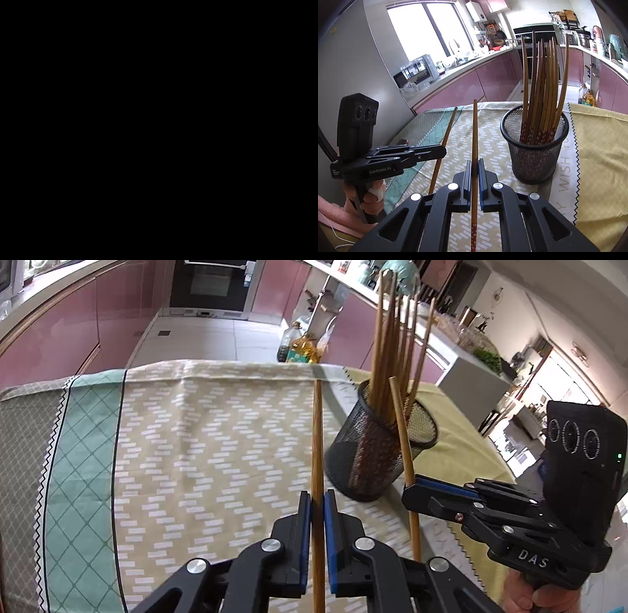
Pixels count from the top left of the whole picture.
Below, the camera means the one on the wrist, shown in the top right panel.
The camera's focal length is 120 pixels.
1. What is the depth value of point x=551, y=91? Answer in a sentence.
It's about 12.7cm away.
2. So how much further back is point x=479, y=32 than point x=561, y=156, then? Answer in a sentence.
The gap is 144.4cm.
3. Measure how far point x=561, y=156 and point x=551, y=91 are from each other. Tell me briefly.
Straight line: 12.0cm.
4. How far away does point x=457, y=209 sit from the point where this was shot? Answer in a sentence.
It's about 6.7cm away.
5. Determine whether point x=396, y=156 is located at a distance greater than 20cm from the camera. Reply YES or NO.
NO
